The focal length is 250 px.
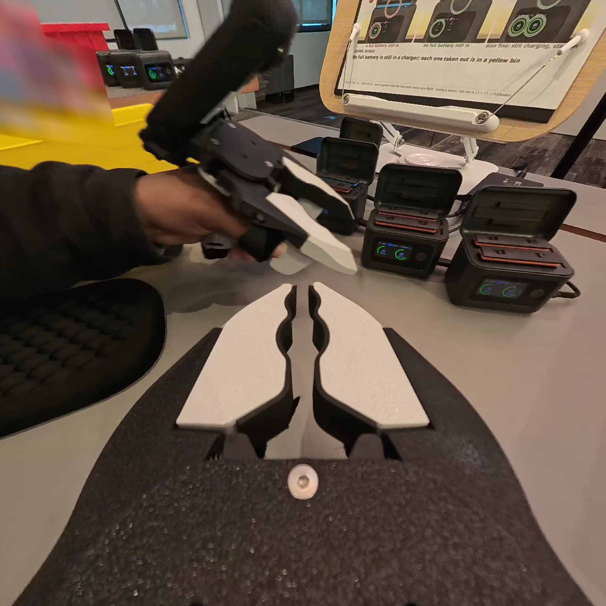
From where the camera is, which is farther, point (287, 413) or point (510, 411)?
point (510, 411)

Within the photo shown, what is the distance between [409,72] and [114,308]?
17.63 inches

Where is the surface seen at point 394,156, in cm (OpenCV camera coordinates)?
(18.0, -28.7, 50.0)

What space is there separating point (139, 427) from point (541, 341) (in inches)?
11.12

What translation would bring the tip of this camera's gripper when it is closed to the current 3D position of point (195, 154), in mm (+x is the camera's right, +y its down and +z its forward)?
(-75, -94, 32)

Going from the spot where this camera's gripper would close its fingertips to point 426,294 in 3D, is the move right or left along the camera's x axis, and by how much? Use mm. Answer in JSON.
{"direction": "right", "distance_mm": 123}

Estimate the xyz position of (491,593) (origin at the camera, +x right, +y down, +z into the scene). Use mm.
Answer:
(28, 43, 37)

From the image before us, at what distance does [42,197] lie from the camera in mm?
179

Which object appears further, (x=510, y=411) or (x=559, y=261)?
(x=559, y=261)

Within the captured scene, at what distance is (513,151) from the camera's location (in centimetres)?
239.9

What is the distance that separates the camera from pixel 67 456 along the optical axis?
0.164 metres

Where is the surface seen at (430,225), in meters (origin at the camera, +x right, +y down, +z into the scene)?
(0.119, -0.072, 0.236)

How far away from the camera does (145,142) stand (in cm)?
18.0

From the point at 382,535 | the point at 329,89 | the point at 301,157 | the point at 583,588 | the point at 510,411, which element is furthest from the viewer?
the point at 301,157

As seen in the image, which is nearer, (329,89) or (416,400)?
(416,400)

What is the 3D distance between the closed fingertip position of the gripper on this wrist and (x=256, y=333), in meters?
0.058

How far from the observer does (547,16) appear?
256 millimetres

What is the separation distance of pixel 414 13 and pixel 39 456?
1.902 ft

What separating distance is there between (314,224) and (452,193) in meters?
0.154

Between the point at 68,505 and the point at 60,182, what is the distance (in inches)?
8.24

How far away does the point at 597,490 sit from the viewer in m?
0.145

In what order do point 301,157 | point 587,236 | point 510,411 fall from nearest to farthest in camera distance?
1. point 510,411
2. point 587,236
3. point 301,157

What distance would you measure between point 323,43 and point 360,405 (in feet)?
19.909

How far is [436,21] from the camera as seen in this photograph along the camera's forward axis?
30.9 cm

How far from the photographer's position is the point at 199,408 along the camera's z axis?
0.067 metres

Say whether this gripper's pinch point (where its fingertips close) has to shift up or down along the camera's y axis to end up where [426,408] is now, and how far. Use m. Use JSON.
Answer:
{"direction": "down", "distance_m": 0.036}

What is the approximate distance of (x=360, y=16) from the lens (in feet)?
1.174
